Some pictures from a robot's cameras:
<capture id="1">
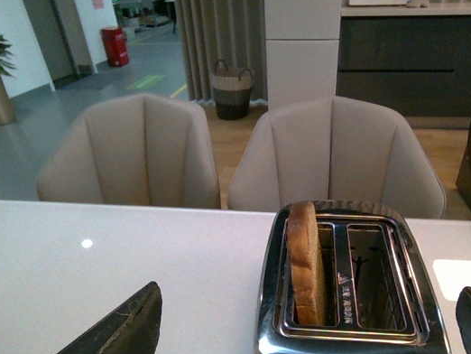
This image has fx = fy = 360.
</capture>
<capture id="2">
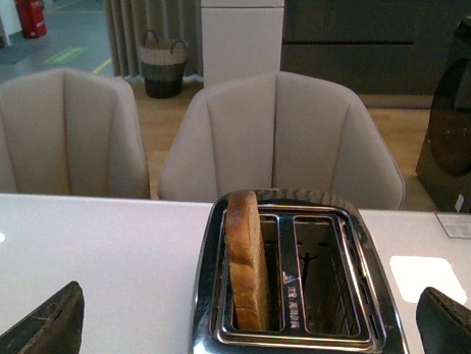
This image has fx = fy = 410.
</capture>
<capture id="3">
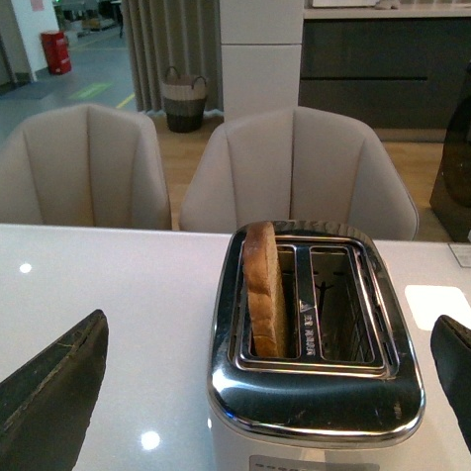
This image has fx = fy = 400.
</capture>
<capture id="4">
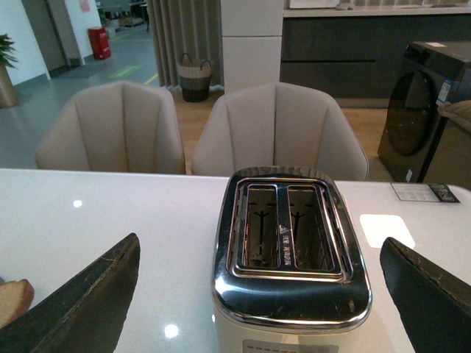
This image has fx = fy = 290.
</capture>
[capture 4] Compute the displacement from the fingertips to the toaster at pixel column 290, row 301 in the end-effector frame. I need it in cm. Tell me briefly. Roughly 4.0 centimetres right, 15.0 centimetres down and 9.1 centimetres forward.
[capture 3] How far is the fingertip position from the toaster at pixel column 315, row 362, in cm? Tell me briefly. About 19.7 centimetres.
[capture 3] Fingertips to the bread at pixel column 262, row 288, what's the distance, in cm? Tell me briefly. My estimate: 20.4 centimetres.
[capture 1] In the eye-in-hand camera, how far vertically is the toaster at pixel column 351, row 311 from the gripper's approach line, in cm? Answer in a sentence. Shift 14.7 centimetres down to line up.
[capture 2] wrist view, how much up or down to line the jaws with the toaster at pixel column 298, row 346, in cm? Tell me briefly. 14.7 centimetres down in the wrist view.
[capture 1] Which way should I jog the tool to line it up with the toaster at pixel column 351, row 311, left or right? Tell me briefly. Easy: right.
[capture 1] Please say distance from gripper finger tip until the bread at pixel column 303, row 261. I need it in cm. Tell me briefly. 20.3 centimetres away.
